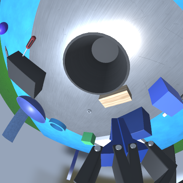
Given the box at (25, 74) and the nut at (89, 111), return the one closer to the camera.
The box

Can you tell if the cup at (96, 63) is more than 7.4 cm away from the camera? Reply YES or NO.
YES

What's the distance from my viewpoint to the screwdriver at (30, 43)? Use cm.
Roughly 18.4 cm

Need to know the nearer one: point (136, 95) or point (173, 57).
Point (173, 57)

Work out how far the block at (116, 97) is from the camera's viewpoint. Use cm.
Roughly 20.8 cm

I need to know: is point (108, 82) over 6.5 cm from the camera? Reply YES or NO.
YES

Can you tell how much farther the camera is from point (58, 104) than from point (57, 70)? Use cm.
Roughly 10.3 cm

